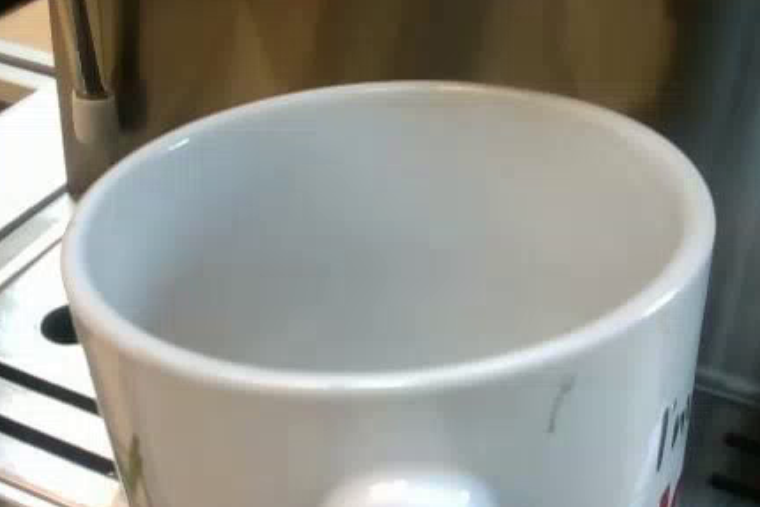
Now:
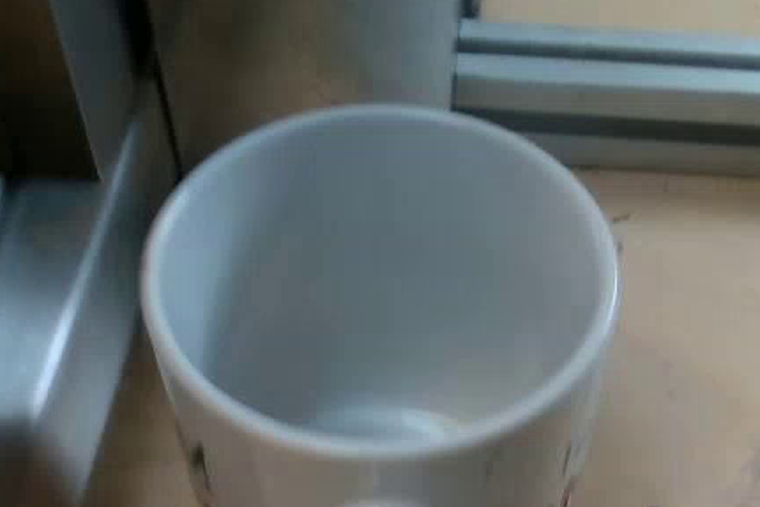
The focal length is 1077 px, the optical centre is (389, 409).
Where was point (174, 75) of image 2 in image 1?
out of view
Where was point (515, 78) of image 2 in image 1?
out of view
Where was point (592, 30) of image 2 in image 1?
out of view
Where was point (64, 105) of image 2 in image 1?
out of view
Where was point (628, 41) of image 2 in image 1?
out of view
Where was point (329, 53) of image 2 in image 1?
out of view
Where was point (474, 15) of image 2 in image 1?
out of view
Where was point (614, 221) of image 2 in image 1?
out of view
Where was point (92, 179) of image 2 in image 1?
out of view
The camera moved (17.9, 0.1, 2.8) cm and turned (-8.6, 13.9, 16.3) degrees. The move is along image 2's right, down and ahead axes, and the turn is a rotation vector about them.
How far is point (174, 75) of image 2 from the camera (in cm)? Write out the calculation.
In image 1: out of view, so can't triangulate
Depth by eye ~ 28.5 cm
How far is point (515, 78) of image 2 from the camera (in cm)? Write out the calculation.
In image 1: out of view, so can't triangulate
Depth by eye ~ 31.9 cm
